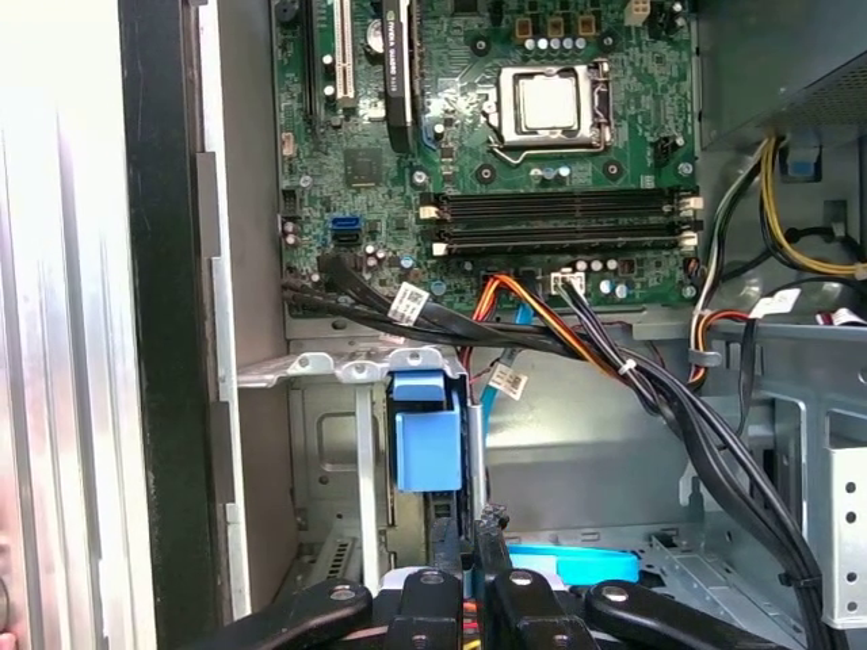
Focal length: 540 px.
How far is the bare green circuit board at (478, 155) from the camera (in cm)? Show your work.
Actual span ≈ 24.3 cm
Opposite edges: (282, 155), (694, 155)
Apparent span = 694 − 282 = 412 px
Distance from the camera = focal length × actual span / apparent span = 540 × 24.3 / 412 = 31.8 cm
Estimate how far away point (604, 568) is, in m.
0.283
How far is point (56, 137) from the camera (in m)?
0.326
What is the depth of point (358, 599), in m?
0.103
